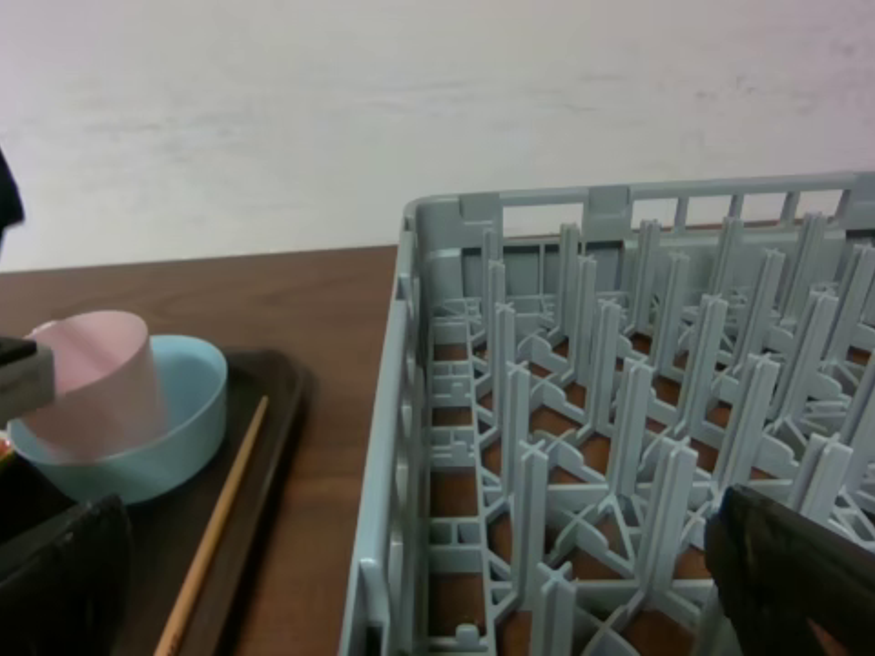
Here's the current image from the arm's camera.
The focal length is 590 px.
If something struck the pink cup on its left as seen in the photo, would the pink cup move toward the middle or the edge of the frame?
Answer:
the middle
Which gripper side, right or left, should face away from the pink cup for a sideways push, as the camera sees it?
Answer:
right
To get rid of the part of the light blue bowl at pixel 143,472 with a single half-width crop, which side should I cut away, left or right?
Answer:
left
